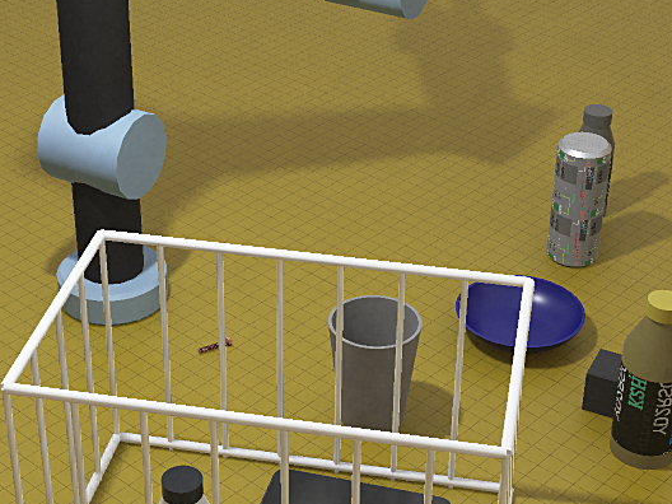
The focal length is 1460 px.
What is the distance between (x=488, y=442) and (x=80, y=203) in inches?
17.25

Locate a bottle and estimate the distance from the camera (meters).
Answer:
(653,386), 1.197 meters

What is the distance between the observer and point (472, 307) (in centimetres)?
142.3

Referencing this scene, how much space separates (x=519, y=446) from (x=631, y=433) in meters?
0.098

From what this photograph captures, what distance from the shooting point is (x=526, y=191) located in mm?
1646

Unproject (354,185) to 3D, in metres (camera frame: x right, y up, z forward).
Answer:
(0.021, 0.076, 1.653)

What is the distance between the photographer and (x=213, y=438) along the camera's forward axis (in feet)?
3.177

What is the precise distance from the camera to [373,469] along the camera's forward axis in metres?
1.224

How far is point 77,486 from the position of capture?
115.7cm

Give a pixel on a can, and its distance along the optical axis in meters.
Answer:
(578,199), 1.464 meters

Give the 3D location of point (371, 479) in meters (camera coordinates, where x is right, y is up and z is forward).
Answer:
(0.029, -0.190, 1.226)

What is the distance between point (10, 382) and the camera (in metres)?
0.984

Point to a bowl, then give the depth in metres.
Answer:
(503,309), 1.435 metres

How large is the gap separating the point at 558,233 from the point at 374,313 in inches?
11.69

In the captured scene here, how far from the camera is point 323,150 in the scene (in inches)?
67.78

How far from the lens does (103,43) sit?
50.34 inches
